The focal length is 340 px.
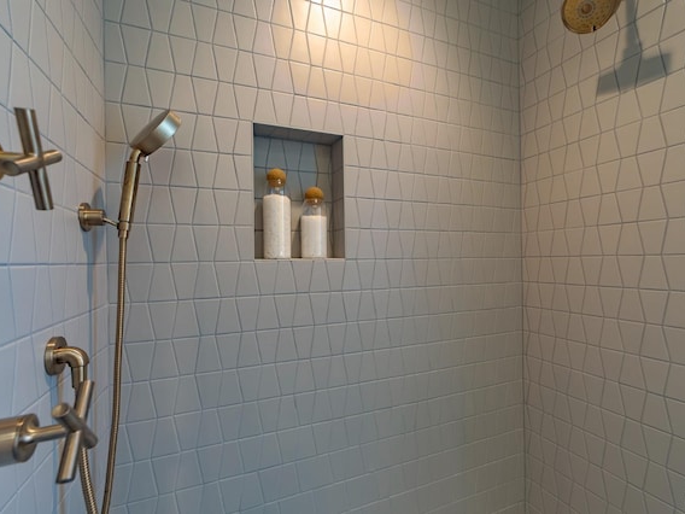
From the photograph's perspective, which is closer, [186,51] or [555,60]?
[186,51]

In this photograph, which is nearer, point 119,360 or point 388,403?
point 119,360

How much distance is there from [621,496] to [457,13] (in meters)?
1.68

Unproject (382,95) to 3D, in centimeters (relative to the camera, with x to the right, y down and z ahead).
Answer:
(13, -52, 110)

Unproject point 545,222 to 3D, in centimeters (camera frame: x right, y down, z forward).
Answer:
(75, -13, 126)

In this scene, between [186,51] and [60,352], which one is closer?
[60,352]

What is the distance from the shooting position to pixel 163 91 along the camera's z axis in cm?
85

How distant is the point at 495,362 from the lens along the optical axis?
129cm

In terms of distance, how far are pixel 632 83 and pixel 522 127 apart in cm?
37

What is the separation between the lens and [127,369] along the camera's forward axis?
83 cm

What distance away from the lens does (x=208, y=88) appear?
888 millimetres

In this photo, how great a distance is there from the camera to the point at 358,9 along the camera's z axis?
41.4 inches

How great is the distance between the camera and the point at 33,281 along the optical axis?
48 centimetres

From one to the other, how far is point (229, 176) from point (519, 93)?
3.84 feet

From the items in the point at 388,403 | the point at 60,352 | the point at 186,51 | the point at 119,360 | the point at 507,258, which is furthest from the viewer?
the point at 507,258

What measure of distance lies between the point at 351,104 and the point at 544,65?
77 cm

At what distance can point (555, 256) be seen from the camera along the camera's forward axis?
1222 mm

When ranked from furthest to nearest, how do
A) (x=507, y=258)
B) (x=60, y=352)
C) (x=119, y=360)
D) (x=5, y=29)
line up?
(x=507, y=258)
(x=119, y=360)
(x=60, y=352)
(x=5, y=29)

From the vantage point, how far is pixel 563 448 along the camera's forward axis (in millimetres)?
1201

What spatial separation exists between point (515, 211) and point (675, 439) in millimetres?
822

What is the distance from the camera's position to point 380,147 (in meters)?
1.09

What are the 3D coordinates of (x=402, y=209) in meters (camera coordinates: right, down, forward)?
(0.20, -0.16, 1.13)

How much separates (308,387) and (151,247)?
0.58 m
